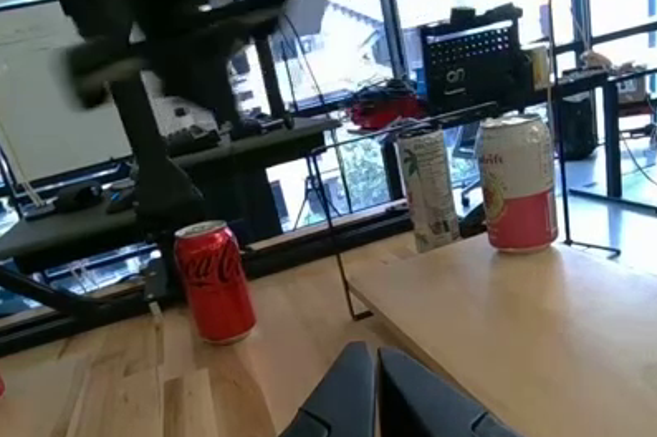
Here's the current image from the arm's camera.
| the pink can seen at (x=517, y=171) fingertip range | 41.1 cm |
